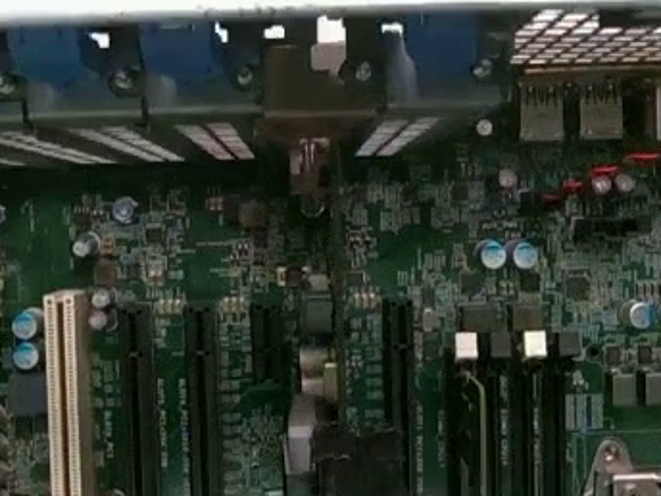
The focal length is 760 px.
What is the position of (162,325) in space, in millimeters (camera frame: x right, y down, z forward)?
(-53, 24, 237)

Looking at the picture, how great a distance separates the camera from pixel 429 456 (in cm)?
24.1

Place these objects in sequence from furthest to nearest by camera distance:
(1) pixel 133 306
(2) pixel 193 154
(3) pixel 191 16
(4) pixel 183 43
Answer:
1. (1) pixel 133 306
2. (2) pixel 193 154
3. (4) pixel 183 43
4. (3) pixel 191 16

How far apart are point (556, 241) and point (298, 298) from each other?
83 millimetres

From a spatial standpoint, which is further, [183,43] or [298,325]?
[298,325]

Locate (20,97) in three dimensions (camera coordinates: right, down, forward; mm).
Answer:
(-53, -26, 127)

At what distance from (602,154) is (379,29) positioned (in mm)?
136

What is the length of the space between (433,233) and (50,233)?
0.394 feet

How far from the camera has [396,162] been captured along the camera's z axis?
238 millimetres

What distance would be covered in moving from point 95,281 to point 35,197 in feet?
0.107

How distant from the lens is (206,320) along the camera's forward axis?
0.231 m

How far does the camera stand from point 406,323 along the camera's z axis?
23.1 cm

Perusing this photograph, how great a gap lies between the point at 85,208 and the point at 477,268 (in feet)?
0.409

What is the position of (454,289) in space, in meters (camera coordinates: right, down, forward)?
(0.039, 0.013, 0.240)

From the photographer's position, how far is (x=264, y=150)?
20.2 centimetres

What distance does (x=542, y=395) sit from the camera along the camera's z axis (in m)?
0.240

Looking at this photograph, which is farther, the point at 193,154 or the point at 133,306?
the point at 133,306

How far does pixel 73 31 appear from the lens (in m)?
0.113

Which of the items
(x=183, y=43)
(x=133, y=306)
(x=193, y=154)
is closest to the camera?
(x=183, y=43)

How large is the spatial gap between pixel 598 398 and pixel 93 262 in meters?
0.166

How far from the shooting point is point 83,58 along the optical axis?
117mm

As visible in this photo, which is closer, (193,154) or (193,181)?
(193,154)

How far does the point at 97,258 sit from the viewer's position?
0.774ft
